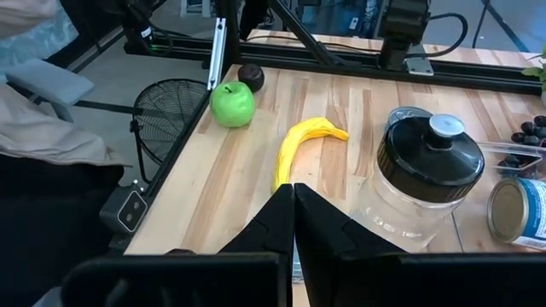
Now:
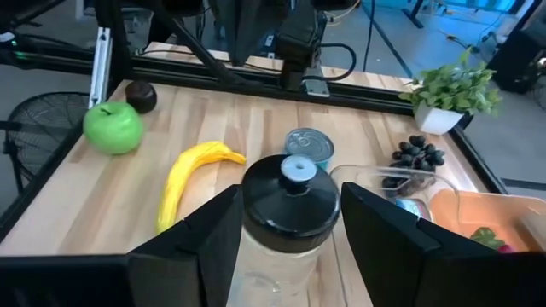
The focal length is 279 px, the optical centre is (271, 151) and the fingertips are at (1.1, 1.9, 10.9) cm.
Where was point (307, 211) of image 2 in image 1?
[451, 163]
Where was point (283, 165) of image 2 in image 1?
[431, 121]
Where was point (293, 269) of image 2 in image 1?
[426, 221]
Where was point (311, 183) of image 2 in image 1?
[456, 141]
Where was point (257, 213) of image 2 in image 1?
[400, 161]
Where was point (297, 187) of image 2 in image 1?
[442, 142]
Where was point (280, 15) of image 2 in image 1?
out of view
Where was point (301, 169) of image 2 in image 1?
[449, 125]
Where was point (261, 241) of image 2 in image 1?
[399, 188]
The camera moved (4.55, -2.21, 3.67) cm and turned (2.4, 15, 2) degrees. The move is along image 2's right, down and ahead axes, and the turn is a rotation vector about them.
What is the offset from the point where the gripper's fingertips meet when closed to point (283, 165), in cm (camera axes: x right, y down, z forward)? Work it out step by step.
In image 1: (431, 121)
Lens distortion: small
Without the rotation = (431, 121) rotated by (-2.4, -15, -2) degrees = (344, 132)
Shift in x = 344 − 283 = 61 px
Pixels from centre = 344 − 271 = 73 px
Depth = (focal length × move right − pixels from centre × move ahead) ÷ shift = (279 × 4.55 − 73 × 3.67) ÷ 61 = (1269.45 − 267.91) ÷ 61 = 1001.54 ÷ 61 = 16.4 cm
Right of the camera = (x − centre x) × depth ÷ focal length = (283 − 271) × 16.4 ÷ 279 = 0.7 cm
Down from the camera = (y − centre y) × depth ÷ focal length = (165 − 151) × 16.4 ÷ 279 = 0.8 cm
From the fingertips = (right, down, depth) − fingertips = (0.7, 0.8, 16.4) − (1.1, 1.9, 10.9) = (-0.4, -1.1, 5.5) cm
If I closed now, would that point be between the fingertips? no
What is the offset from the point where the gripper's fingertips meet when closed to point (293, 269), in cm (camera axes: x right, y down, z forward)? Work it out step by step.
In image 1: (426, 221)
Lens distortion: small
Without the rotation = (426, 221) rotated by (-2.4, -15, -2) degrees = (344, 222)
Shift in x = 344 − 293 = 51 px
Pixels from centre = 344 − 271 = 73 px
Depth = (focal length × move right − pixels from centre × move ahead) ÷ shift = (279 × 4.55 − 73 × 3.67) ÷ 51 = (1269.45 − 267.91) ÷ 51 = 1001.54 ÷ 51 = 19.6 cm
Right of the camera = (x − centre x) × depth ÷ focal length = (293 − 271) × 19.6 ÷ 279 = 1.5 cm
Down from the camera = (y − centre y) × depth ÷ focal length = (269 − 151) × 19.6 ÷ 279 = 8.3 cm
From the fingertips = (right, down, depth) − fingertips = (1.5, 8.3, 19.6) − (1.1, 1.9, 10.9) = (0.4, 6.4, 8.7) cm
If I closed now, would that point be between the fingertips? no
